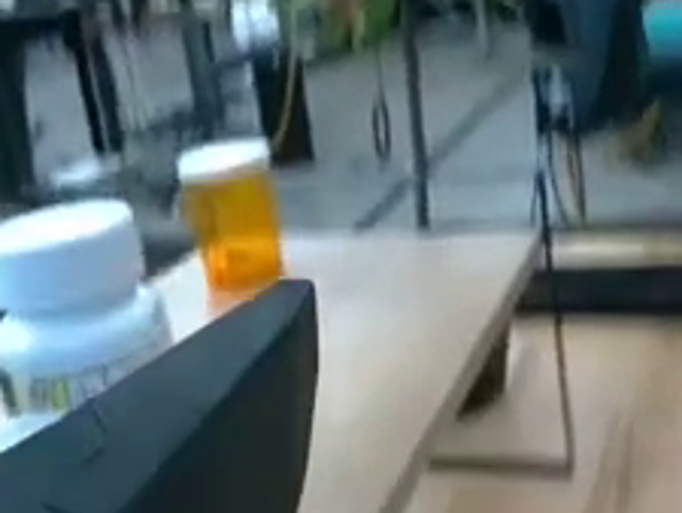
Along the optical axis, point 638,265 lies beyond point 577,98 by 49.0 centimetres.
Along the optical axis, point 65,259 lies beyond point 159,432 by 21.2 centimetres.
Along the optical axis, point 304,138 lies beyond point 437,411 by 441.6 centimetres.
